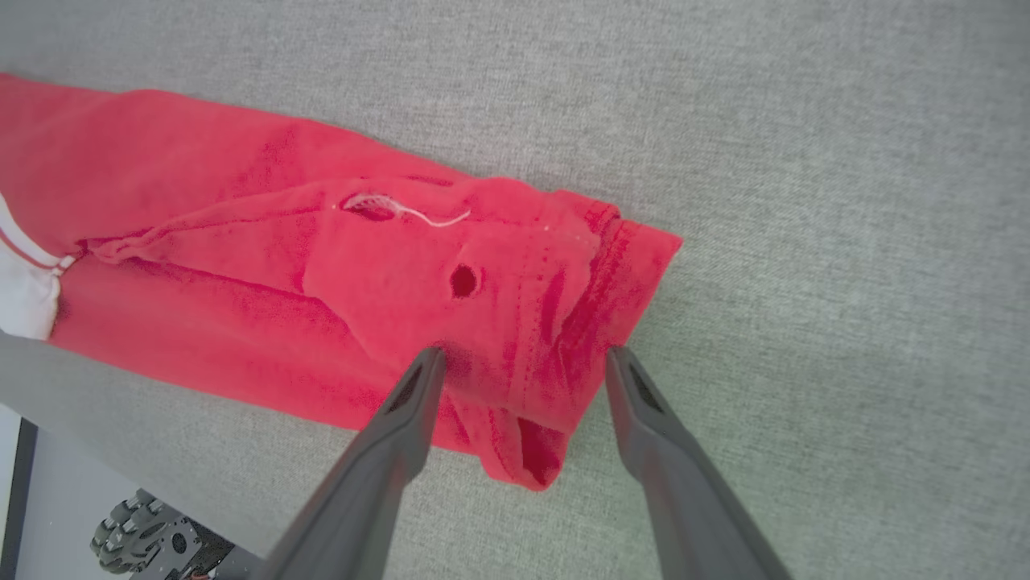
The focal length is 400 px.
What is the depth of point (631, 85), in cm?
13.5
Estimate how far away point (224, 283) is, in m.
0.162
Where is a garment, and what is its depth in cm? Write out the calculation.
Position in the image: (245, 254)
Endpoints: (268, 406), (348, 131)
Size in the image = √((348 − 268)² + (406 − 131)²) = 286 px
True size ≈ 11.6 cm
Distance from the camera = focal length × true size ÷ size in the image = 400 × 11.6 ÷ 286 = 16.2 cm
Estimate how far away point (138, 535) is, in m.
0.418
